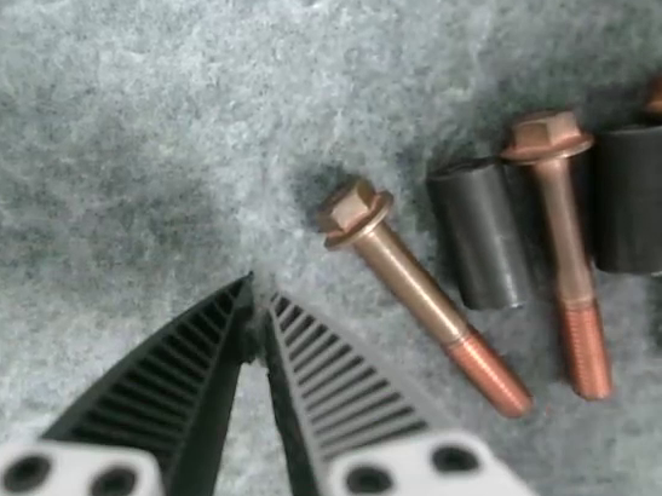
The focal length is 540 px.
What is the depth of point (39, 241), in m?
0.15
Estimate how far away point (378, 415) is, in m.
0.08
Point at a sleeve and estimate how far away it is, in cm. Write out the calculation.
Pixel: (487, 235)
Edge pixels: (463, 161), (498, 308)
Size in pixels = √((498 − 463)² + (308 − 161)²) = 151 px
True size ≈ 3.6 cm
Distance from the camera = focal length × true size / size in pixels = 540 × 3.6 / 151 = 12.9 cm
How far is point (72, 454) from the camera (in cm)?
7.4
